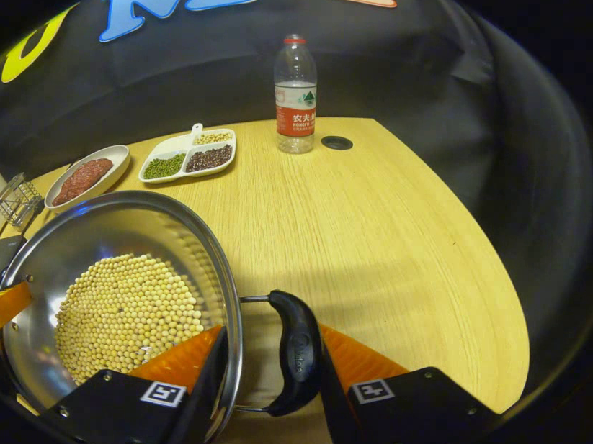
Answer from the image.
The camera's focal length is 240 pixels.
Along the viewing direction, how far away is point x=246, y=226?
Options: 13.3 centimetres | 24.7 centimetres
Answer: 24.7 centimetres
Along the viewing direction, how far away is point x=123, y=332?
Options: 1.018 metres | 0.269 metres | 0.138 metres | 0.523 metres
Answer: 0.138 metres
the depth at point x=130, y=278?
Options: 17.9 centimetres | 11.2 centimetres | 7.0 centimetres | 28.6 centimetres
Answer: 17.9 centimetres
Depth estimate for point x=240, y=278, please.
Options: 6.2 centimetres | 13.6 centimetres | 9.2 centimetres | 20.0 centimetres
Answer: 20.0 centimetres
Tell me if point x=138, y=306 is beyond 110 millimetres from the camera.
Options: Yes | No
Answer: Yes
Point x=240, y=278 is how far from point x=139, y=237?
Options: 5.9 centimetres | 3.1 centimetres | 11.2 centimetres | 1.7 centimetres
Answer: 11.2 centimetres
